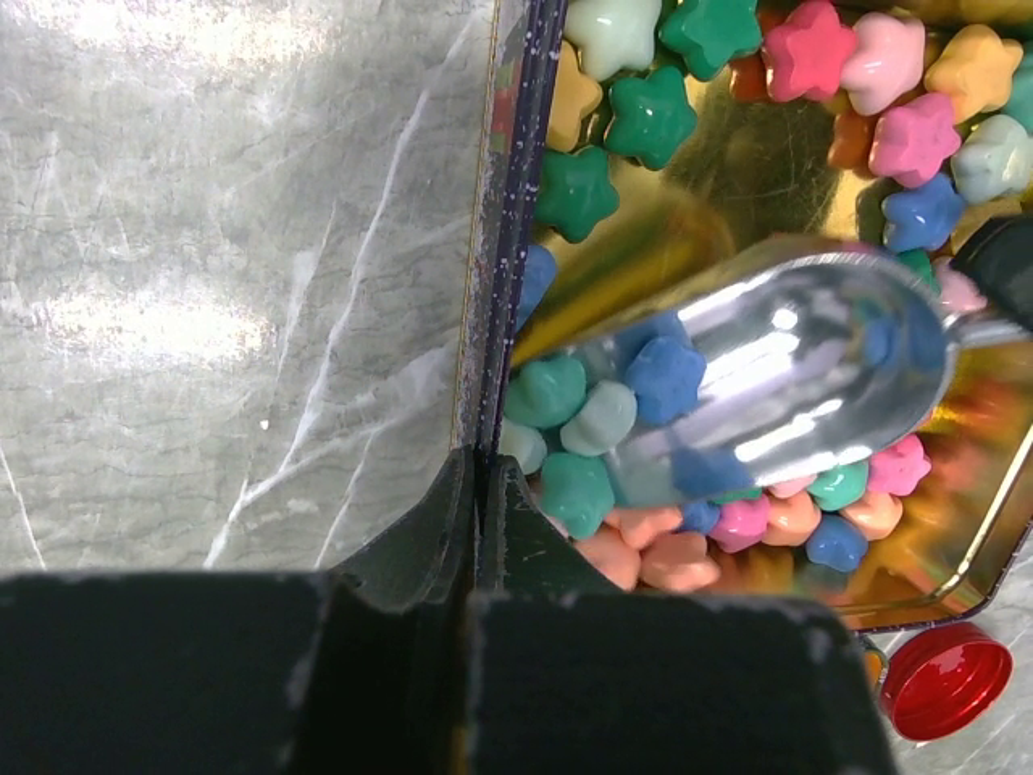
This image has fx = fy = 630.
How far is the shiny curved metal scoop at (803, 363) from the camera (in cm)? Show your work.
Real size ≈ 5.6 cm
Edge pixels: (761, 244), (839, 463)
Apparent size = sqrt((839 - 761)^2 + (463 - 244)^2) = 232 px
Distance from the camera = focal length * real size / apparent size = 630 * 5.6 / 232 = 15.2 cm
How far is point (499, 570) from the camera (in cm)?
8.0
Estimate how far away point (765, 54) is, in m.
0.159
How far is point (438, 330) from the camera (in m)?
0.179
